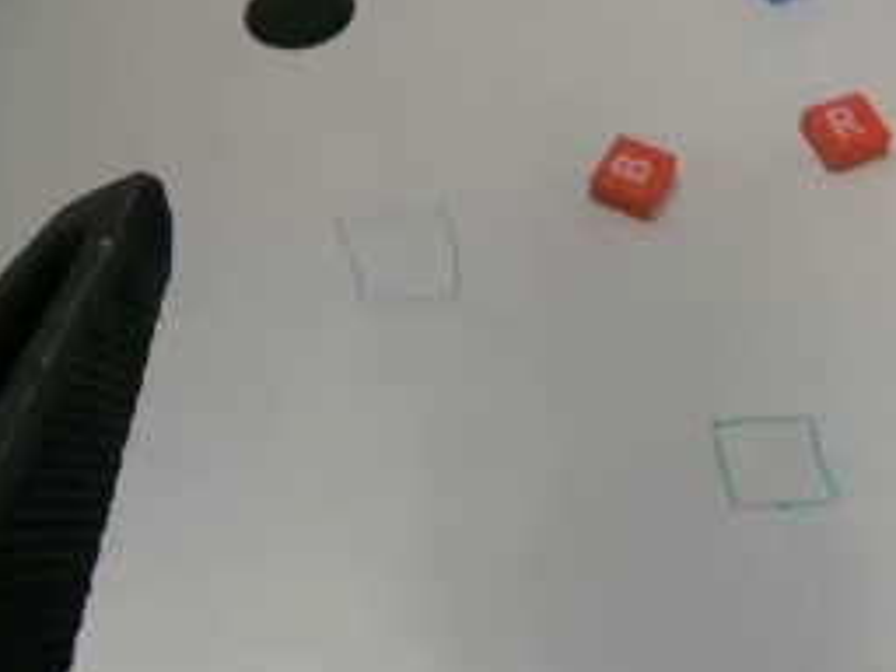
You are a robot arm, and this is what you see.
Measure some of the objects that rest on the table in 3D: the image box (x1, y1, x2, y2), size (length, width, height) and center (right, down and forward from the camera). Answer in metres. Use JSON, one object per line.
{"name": "red cube", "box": [588, 136, 676, 220], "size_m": [0.032, 0.031, 0.017], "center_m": [0.085, -0.069, 0.508]}
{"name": "red cube", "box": [802, 94, 892, 172], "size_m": [0.033, 0.030, 0.016], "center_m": [0.184, -0.091, 0.514]}

